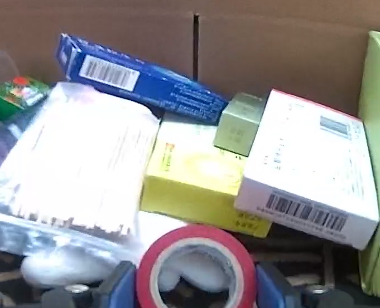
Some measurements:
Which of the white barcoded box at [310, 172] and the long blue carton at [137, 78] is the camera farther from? the long blue carton
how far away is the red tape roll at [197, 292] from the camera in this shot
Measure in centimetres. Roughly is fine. approximately 18 cm
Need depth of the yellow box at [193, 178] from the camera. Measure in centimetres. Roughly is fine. approximately 21 cm
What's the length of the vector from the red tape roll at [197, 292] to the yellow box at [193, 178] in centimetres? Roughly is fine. approximately 6 cm
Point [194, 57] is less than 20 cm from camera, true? no
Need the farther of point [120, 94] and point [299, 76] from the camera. point [299, 76]
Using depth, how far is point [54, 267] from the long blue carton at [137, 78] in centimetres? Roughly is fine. approximately 13 cm
